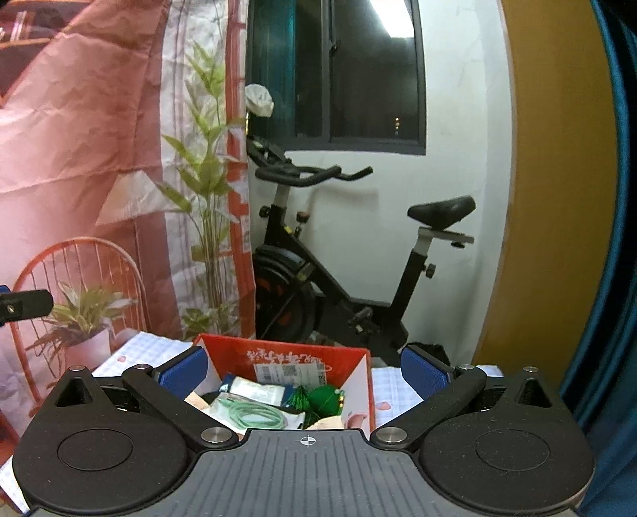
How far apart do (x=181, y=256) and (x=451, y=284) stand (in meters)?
1.114

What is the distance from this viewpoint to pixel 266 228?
128.6 centimetres

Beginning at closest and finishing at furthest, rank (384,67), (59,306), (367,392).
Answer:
(367,392) < (59,306) < (384,67)

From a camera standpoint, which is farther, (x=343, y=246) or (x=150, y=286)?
(x=343, y=246)

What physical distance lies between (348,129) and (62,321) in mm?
1416

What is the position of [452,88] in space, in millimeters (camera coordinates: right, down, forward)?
(621, -797, 949)

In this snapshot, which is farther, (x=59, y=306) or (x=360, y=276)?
(x=360, y=276)

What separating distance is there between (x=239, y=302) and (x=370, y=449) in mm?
1138

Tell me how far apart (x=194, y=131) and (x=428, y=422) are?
955mm

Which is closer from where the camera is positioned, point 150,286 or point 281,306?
point 150,286

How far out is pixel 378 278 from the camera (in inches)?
53.98

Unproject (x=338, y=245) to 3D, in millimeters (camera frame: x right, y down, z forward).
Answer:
(158, -157, 1406)

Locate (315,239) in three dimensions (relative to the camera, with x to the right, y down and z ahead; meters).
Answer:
(0.050, -0.190, 1.449)

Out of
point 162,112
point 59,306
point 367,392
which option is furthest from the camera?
point 162,112

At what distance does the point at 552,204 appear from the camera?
48.0cm

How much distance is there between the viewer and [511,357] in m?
0.635

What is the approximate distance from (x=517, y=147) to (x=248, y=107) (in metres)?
1.314

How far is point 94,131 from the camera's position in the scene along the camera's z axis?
505 millimetres

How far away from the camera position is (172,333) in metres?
0.877

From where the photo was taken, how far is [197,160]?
836 millimetres

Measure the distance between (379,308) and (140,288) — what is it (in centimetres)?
84.6

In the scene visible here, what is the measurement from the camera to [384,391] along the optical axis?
56.2 centimetres

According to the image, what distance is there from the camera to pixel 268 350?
0.510 m
